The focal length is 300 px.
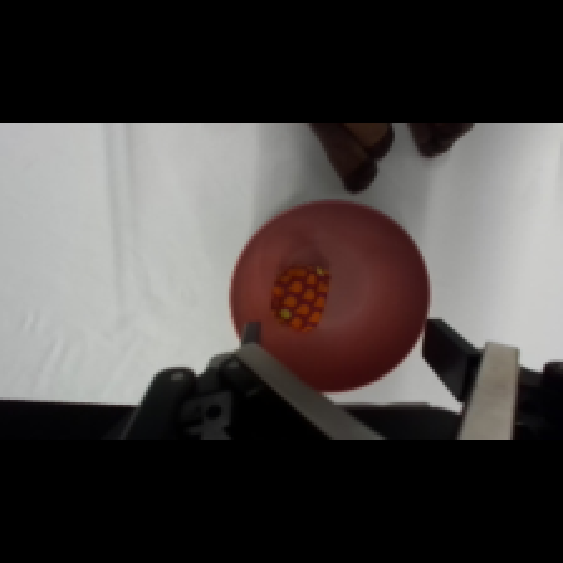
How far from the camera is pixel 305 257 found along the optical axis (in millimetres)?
310

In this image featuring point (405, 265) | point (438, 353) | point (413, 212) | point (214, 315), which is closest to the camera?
point (438, 353)

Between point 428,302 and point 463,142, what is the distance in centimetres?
15.7

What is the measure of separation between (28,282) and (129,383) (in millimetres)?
157

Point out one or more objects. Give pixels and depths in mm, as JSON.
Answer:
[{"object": "red ball", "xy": [300, 295], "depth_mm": 298}, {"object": "pink bowl", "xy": [378, 270], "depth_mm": 302}]

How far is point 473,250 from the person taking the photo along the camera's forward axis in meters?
0.306

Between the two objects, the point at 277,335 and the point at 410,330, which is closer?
the point at 410,330

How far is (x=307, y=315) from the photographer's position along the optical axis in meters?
0.299

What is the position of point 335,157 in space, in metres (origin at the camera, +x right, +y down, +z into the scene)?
(0.048, -0.117, 0.277)

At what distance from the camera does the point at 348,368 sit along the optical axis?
307 millimetres

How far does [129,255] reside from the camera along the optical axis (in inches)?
12.74

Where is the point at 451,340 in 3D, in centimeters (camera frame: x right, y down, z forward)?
(6.8, 2.2, 12.3)

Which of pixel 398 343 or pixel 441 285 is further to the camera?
pixel 441 285

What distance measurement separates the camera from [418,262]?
0.853ft

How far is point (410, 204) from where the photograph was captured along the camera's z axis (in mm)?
300

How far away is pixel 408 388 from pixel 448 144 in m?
0.250

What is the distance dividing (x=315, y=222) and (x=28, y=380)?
38.4 centimetres

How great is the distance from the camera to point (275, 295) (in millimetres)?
305
